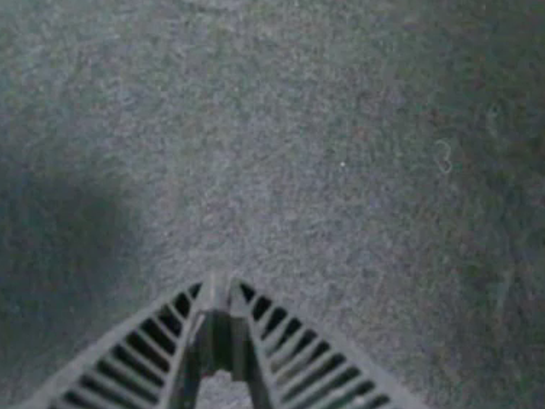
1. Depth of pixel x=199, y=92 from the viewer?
Approximately 0.172 m.
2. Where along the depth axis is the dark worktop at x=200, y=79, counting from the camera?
Approximately 0.173 m.
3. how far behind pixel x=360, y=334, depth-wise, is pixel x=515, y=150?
Approximately 0.025 m.
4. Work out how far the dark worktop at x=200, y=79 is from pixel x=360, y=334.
Approximately 0.077 m.
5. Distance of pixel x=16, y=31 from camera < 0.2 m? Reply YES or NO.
YES.
